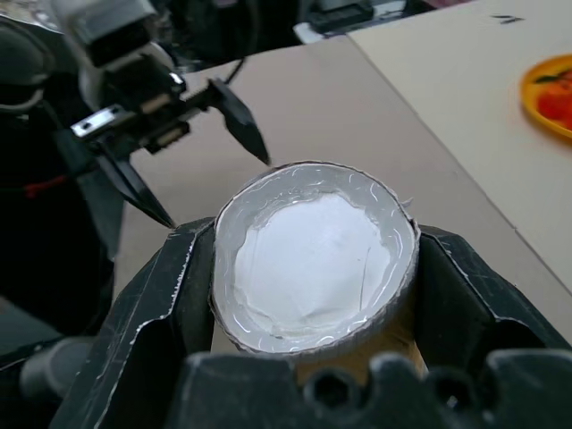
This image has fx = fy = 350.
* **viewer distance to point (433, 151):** 42.1 centimetres
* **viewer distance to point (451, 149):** 41.8 centimetres
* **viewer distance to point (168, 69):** 22.8 centimetres
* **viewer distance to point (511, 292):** 6.3 centimetres
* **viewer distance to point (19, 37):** 30.2 centimetres
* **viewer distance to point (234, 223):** 9.8 centimetres
